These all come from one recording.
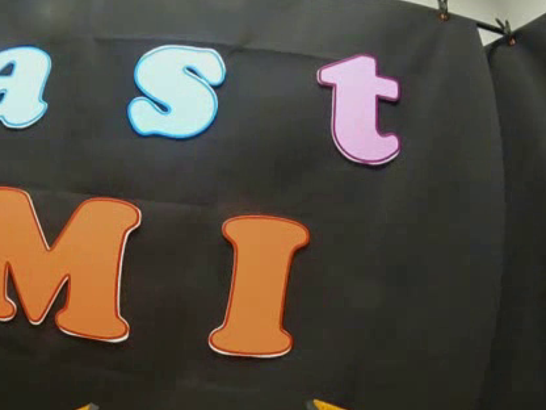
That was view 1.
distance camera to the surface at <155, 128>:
0.796 m
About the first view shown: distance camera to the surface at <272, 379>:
0.742 m
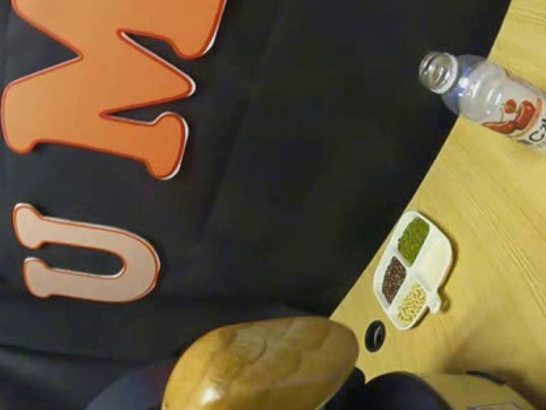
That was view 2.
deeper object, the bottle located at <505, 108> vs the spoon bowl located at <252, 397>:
The bottle
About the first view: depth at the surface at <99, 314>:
0.722 m
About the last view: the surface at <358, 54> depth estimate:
0.538 m
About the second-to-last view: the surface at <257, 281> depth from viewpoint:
0.770 m
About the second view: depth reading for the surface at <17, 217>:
0.649 m
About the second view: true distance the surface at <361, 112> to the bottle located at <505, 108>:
0.291 m
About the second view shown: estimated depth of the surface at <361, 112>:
0.595 m
